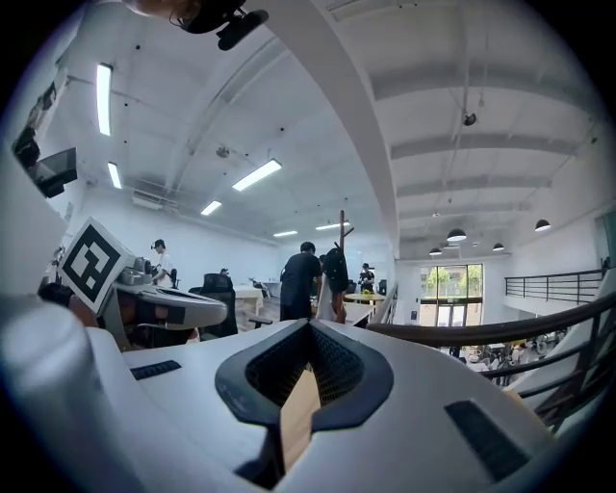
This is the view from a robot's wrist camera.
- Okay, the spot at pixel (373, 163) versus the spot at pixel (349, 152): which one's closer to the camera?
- The spot at pixel (373, 163).
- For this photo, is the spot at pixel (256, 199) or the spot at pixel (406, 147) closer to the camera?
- The spot at pixel (406, 147).
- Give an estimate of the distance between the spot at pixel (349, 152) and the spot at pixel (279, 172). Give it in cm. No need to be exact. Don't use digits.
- One hundred sixty-five centimetres.
